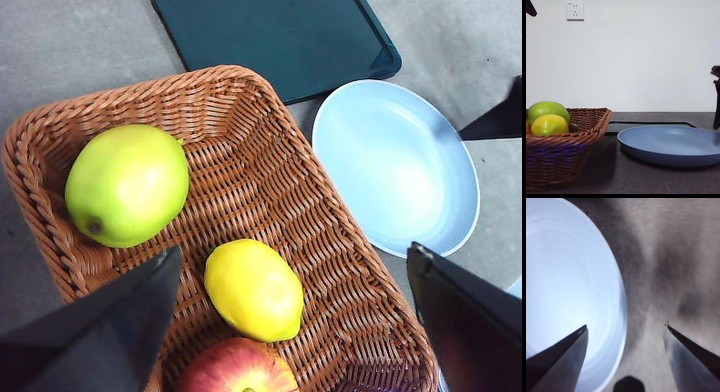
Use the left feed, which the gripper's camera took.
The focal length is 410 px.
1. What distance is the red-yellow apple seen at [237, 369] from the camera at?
9.8 inches
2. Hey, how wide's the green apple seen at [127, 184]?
2.8 inches
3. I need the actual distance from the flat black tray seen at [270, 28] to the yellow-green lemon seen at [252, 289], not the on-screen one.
11.9 inches
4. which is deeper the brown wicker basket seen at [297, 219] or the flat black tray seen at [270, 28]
the flat black tray
